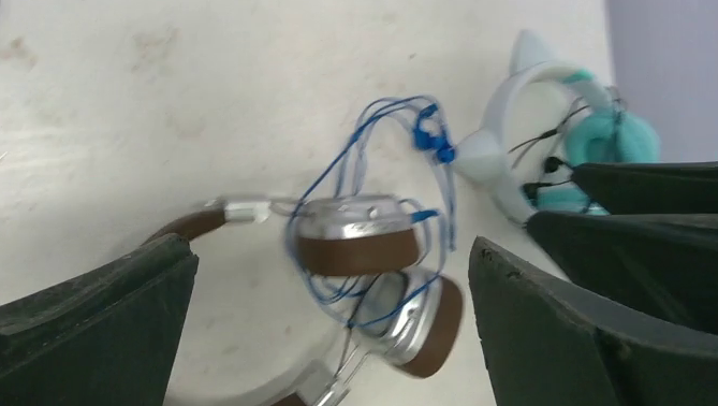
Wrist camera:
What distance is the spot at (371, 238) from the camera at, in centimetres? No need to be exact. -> Approximately 28 centimetres.
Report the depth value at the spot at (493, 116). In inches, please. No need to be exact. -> Approximately 17 inches.
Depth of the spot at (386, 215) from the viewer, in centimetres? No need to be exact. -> Approximately 29 centimetres.
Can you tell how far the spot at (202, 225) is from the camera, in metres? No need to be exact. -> Approximately 0.26 metres.
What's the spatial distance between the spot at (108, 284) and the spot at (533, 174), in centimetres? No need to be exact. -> Approximately 44 centimetres.
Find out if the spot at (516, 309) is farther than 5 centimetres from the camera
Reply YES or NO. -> YES.
